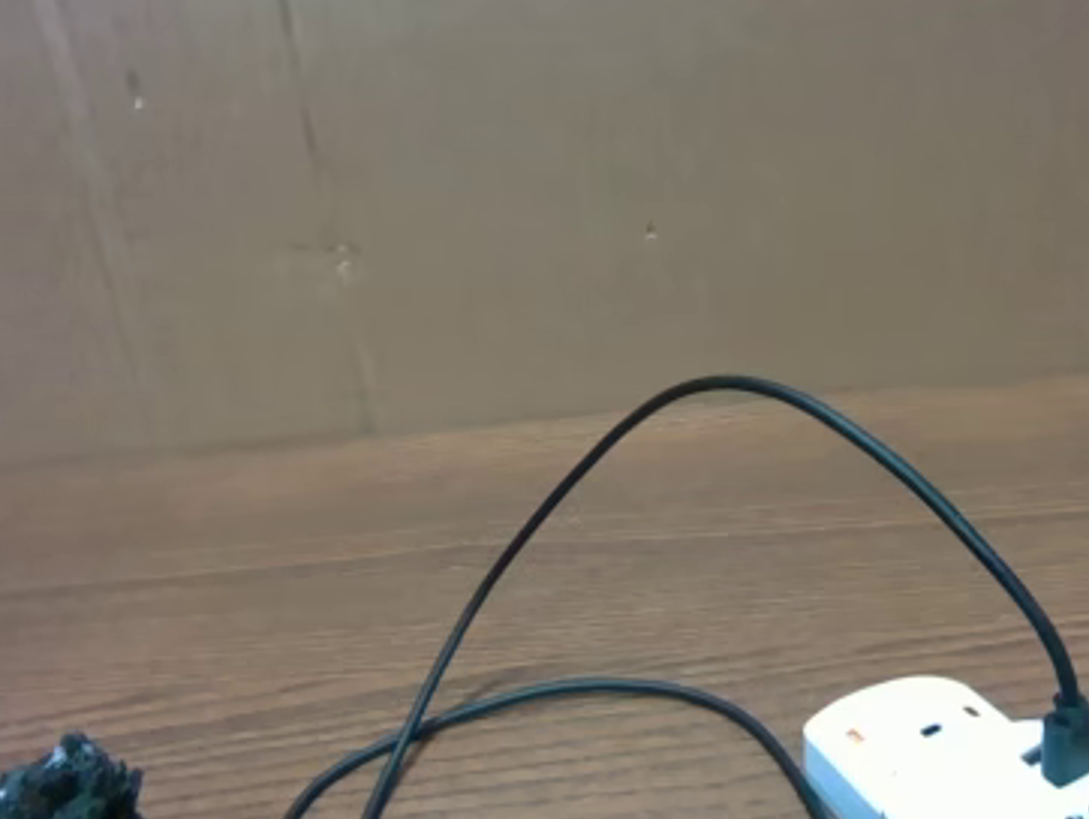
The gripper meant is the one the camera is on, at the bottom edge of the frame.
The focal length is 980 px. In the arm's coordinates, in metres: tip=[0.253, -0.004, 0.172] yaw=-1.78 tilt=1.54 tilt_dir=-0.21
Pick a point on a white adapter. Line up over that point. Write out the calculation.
White adapter: at (922, 763)
Going straight down, the gripper lands: below the picture
Gap right in the picture ≈ 0.072 m
Gap up in the picture ≈ 0.145 m
Picture right, in the arm's axes = (cos(yaw), sin(yaw)) = (cos(-1.78), sin(-1.78)) = (-0.208, -0.978)
Picture up, in the arm's axes = (-sin(yaw), cos(yaw)) = (0.978, -0.208)
Move = gap right · picture right + gap up · picture up = 0.072 · (-0.208, -0.978) + 0.145 · (0.978, -0.208) = (0.127, -0.101) m
New position = tip + move = (0.253, -0.004) + (0.127, -0.101) = (0.380, -0.105) m
Distance to move = √(0.127² + (-0.101)²) = 0.162 m
Lined up before the move (within 0.02 m)? 0.162 ≥ 0.02, so no
